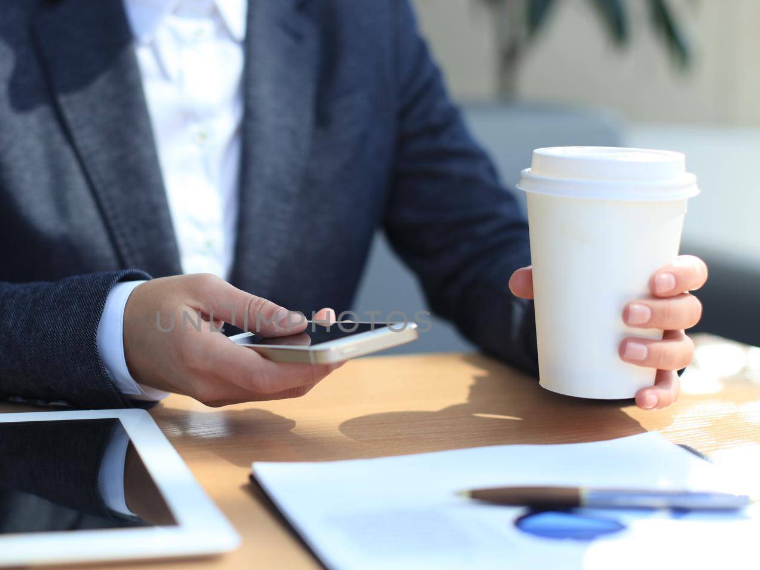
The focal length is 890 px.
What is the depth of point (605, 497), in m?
0.426
